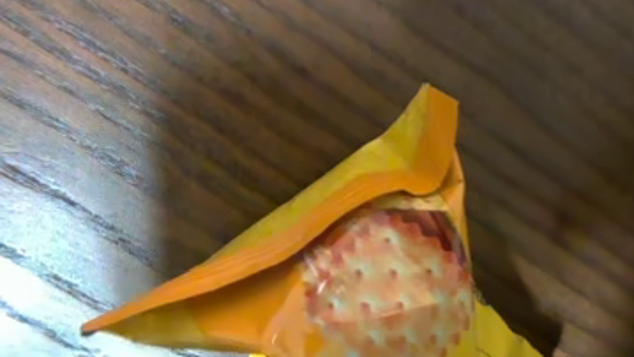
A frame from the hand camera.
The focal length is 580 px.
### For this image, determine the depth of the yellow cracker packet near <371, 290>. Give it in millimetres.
about 80 mm

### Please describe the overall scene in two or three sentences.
A crumpled yellow and orange packet lies on a dark brown surface with a wood-grain pattern. The packet bears a printed picture of a pale, dotted item with reddish-brown edges. Bright light reflects off the surface at the left, while shadows fall around the packet.

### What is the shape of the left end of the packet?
The left end of the packet tapers to a sharp point.

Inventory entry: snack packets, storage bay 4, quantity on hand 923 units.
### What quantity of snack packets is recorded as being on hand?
The recorded quantity on hand is 923 units.

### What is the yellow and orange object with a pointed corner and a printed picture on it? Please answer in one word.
Packet

